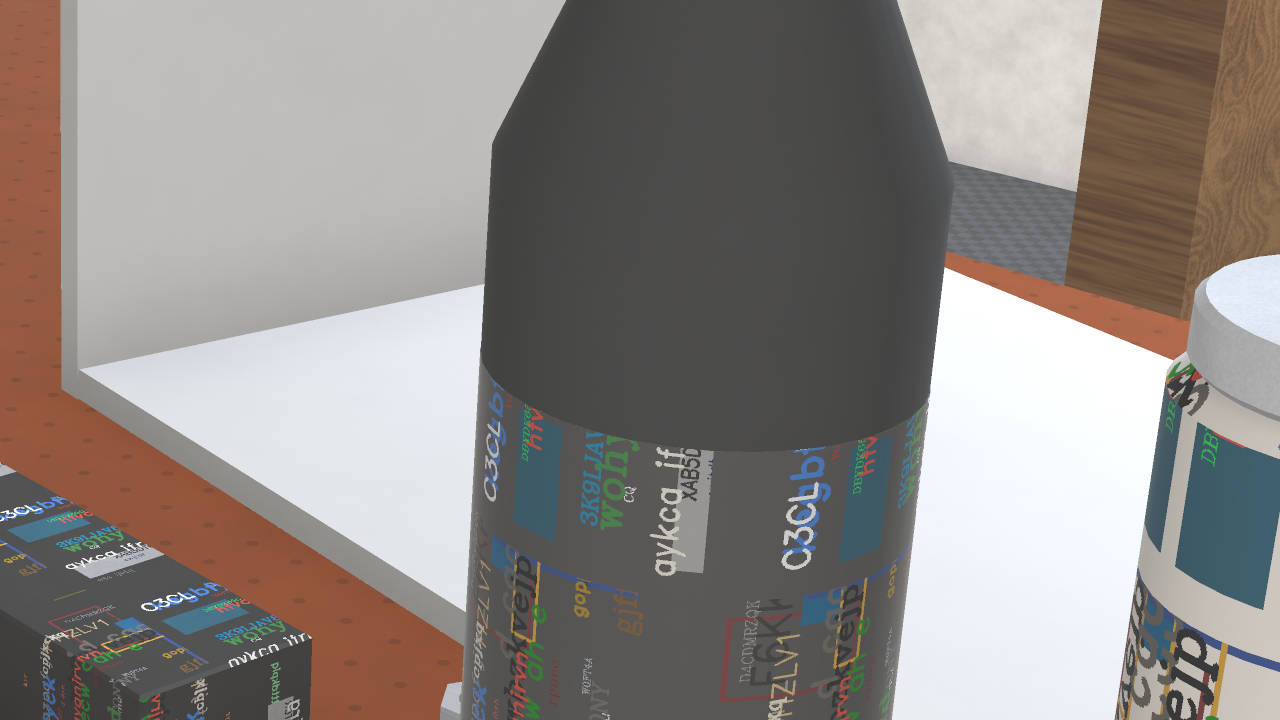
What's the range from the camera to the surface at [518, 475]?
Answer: I'd say 0.454 m.
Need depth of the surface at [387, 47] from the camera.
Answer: Roughly 0.857 m from the viewpoint.
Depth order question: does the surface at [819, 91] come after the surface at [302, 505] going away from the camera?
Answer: No
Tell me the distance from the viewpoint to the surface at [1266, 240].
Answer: It's 1.897 m away.
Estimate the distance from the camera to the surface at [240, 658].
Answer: 0.596 m or so.
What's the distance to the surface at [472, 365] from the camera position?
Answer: Maybe 0.847 m.
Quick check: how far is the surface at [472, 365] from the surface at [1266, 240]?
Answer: That's roughly 1.157 m.
